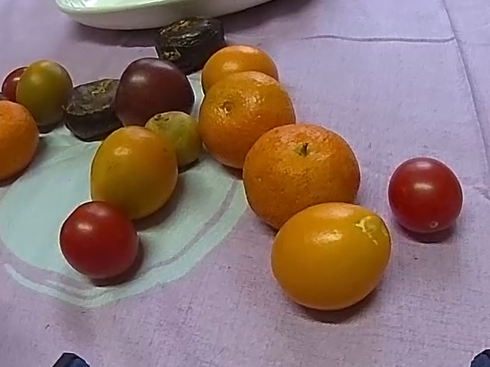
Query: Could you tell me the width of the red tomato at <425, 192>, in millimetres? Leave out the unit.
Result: 28
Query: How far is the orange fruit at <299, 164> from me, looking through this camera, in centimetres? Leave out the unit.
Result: 16.6
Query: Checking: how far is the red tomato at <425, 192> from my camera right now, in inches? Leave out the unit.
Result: 6.5
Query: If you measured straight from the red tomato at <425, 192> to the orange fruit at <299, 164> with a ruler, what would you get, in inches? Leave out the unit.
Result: 1.8
